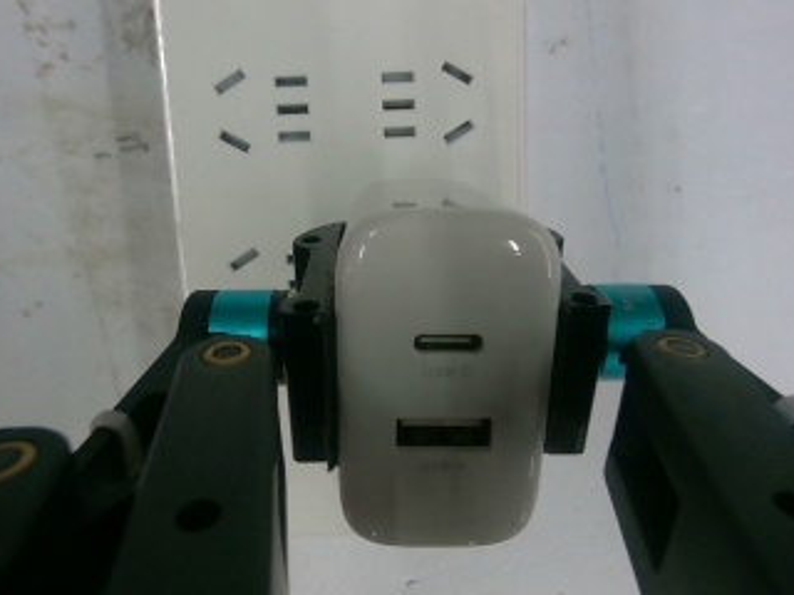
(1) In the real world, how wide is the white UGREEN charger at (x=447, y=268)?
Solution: 3 cm
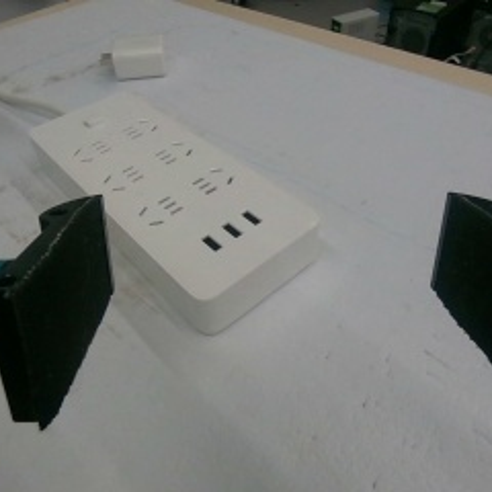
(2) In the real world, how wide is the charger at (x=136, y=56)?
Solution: 4 cm
